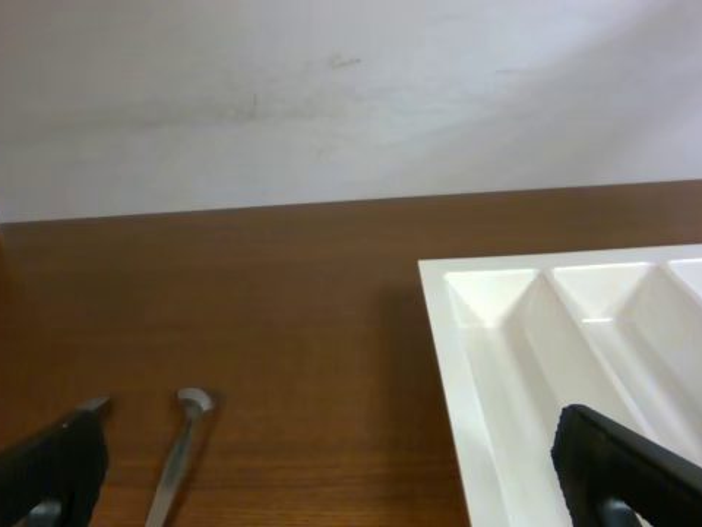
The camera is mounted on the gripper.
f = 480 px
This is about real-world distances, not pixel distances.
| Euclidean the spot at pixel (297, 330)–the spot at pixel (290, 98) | 11.8 inches |
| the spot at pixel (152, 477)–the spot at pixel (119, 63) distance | 18.5 inches |
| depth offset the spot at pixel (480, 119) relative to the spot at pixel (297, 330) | 6.7 inches |
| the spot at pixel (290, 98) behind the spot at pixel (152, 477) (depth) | 10.9 inches |
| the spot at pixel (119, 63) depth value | 21.3 inches |
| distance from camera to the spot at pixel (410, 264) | 18.7 inches |
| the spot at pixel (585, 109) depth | 22.0 inches |
